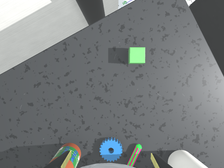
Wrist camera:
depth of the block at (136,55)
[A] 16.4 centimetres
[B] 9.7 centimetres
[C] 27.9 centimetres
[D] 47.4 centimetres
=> C
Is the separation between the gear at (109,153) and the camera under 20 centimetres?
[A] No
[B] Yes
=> A
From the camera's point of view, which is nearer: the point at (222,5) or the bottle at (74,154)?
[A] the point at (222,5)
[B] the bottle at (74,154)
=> B
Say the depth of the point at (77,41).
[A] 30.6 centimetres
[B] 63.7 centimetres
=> A
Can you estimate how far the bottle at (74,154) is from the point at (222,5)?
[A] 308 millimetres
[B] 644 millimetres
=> B
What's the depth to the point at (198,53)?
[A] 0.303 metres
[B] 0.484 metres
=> A
